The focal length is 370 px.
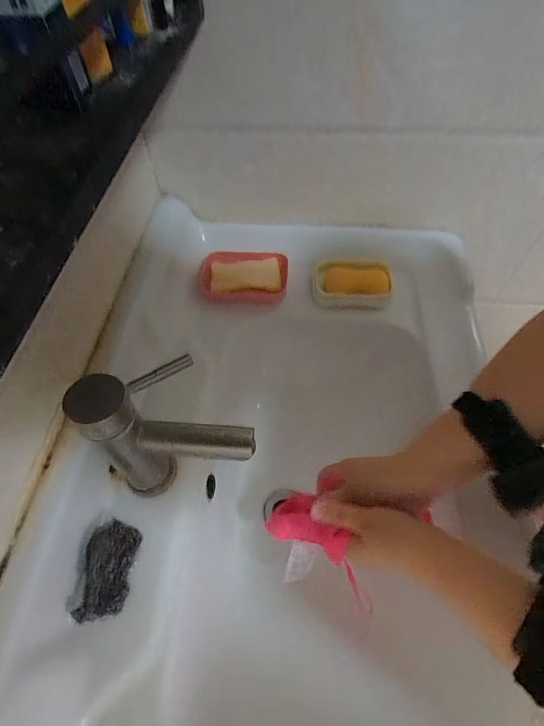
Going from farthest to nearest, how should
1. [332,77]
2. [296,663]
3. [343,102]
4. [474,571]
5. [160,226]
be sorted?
[160,226], [343,102], [332,77], [296,663], [474,571]

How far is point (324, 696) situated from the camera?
0.35 meters

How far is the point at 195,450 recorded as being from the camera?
1.034ft

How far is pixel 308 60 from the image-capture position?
40.4 centimetres

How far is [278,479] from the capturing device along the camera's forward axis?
1.699 feet

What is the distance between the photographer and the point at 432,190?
532mm

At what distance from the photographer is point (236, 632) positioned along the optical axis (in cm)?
39.2

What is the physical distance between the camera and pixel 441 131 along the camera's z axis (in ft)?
1.54

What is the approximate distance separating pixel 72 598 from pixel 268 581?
0.710 feet

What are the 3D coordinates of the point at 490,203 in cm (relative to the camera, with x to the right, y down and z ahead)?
(32.0, -23.3, 54.2)

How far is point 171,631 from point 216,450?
0.676 ft

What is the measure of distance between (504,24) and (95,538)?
64.6 centimetres

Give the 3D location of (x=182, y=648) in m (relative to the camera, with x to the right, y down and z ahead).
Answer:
(-0.087, 0.277, 0.359)

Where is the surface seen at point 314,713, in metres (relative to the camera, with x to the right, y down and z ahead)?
(0.040, 0.323, 0.341)

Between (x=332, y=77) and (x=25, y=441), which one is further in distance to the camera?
(x=332, y=77)

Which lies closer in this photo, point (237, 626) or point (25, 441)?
point (25, 441)

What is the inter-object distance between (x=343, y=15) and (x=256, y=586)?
0.62 m

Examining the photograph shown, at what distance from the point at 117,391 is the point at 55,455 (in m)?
0.13

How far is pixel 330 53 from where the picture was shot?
40.6 centimetres

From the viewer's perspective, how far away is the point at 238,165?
0.52 m

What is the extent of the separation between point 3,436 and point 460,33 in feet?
1.89

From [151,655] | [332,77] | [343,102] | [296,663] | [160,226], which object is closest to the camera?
[151,655]
